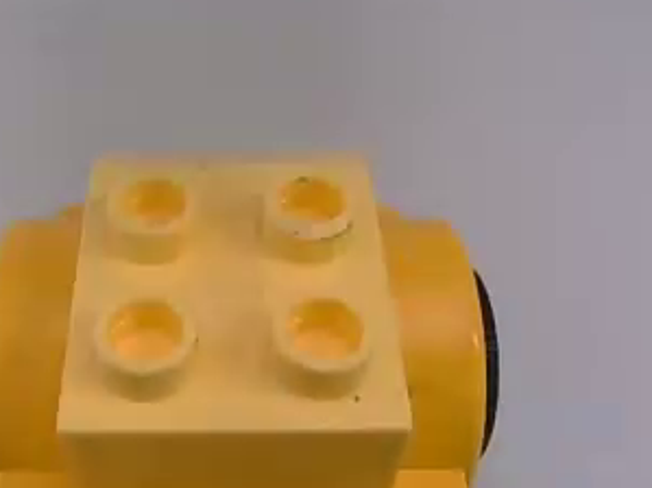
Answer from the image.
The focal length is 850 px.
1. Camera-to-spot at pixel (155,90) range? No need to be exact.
164 mm
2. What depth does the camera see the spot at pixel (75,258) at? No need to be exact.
94 mm
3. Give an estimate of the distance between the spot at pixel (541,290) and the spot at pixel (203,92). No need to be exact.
73 mm
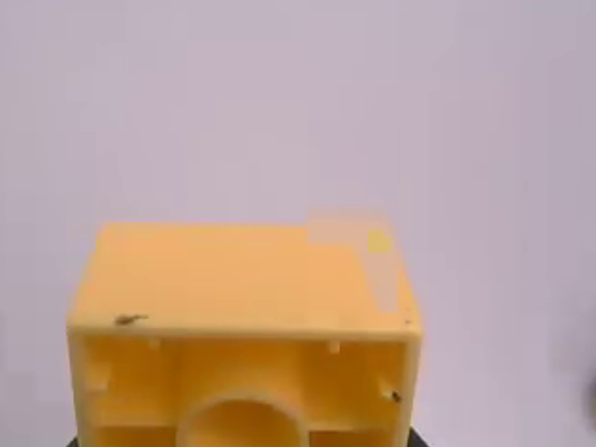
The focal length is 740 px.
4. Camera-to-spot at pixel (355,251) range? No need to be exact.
83 mm
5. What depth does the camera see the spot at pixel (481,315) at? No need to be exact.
352 mm
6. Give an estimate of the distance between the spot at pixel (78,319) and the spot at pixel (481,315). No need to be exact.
305 mm
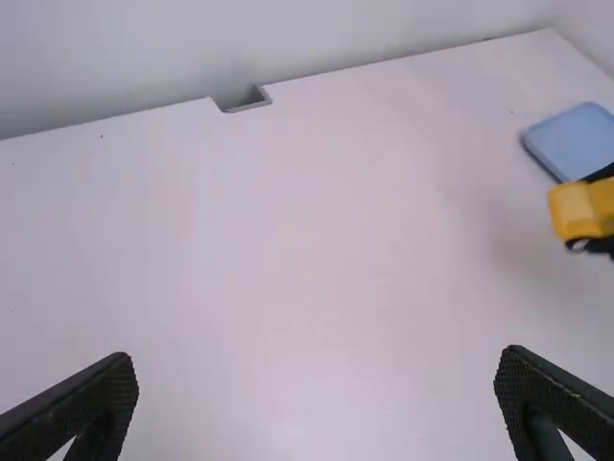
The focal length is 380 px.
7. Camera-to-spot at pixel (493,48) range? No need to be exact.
698 mm
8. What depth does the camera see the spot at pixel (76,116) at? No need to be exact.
374 mm
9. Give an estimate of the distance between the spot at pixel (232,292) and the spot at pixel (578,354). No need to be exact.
359 mm
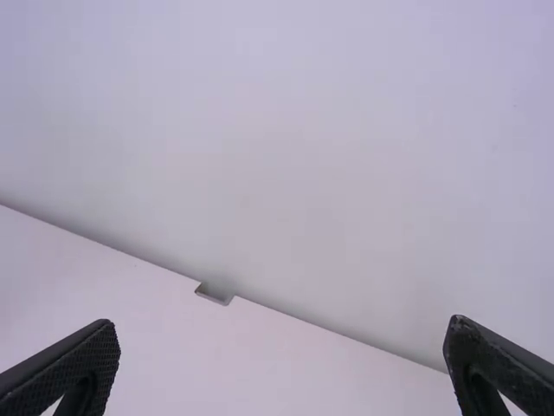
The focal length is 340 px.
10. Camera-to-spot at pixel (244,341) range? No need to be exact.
515 mm
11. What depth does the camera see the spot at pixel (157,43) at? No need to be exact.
488 mm
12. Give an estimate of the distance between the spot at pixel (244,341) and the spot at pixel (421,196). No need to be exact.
332 mm
